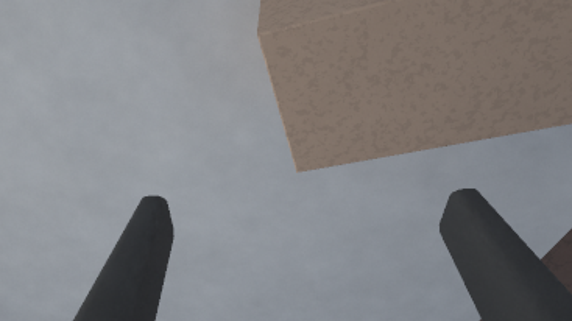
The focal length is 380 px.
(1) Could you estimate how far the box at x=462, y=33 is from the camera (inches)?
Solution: Approximately 5.7 inches.
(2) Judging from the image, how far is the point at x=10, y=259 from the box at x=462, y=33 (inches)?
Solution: Approximately 16.3 inches.
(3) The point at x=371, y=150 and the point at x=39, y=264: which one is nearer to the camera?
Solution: The point at x=371, y=150.
